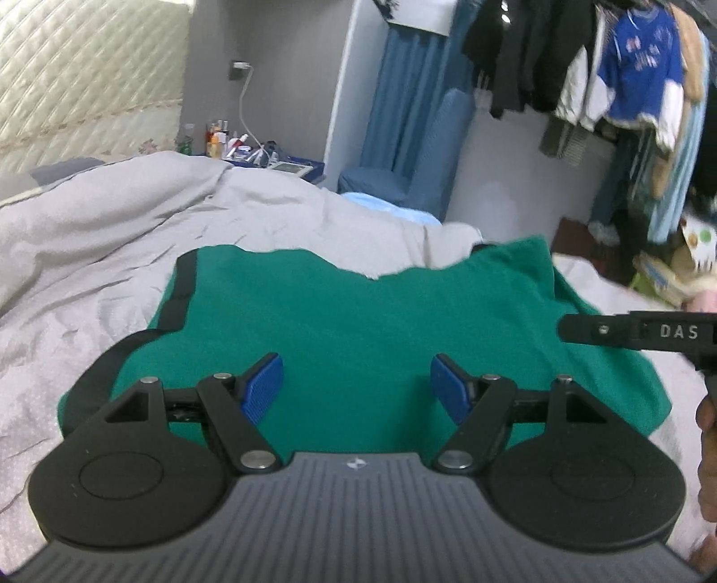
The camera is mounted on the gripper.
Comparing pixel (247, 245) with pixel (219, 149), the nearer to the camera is pixel (247, 245).
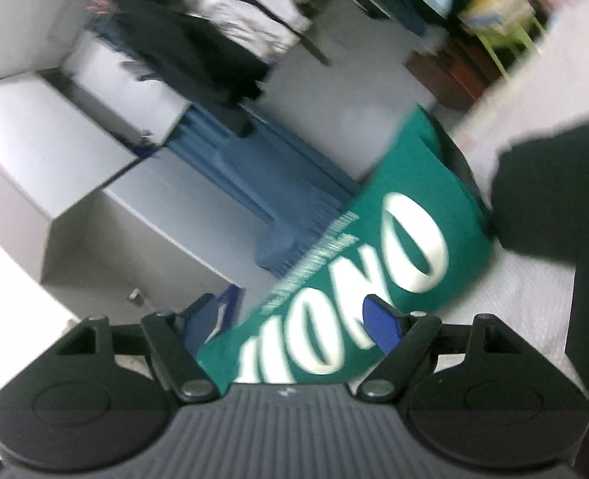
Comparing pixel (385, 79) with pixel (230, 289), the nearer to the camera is pixel (230, 289).
